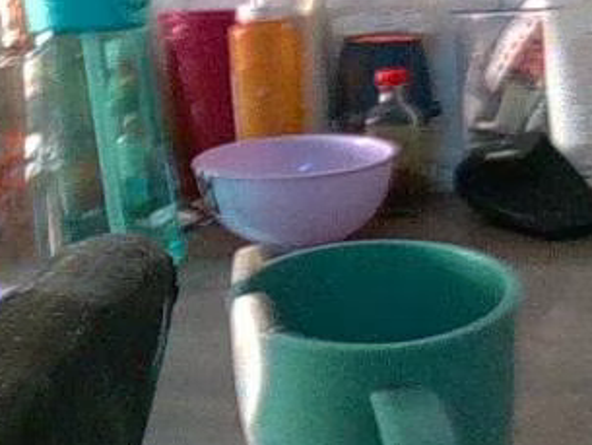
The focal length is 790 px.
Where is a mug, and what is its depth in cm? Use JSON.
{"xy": [377, 426], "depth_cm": 18.7}
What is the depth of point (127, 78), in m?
0.467
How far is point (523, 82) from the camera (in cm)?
59.5
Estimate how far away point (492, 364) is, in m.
0.196
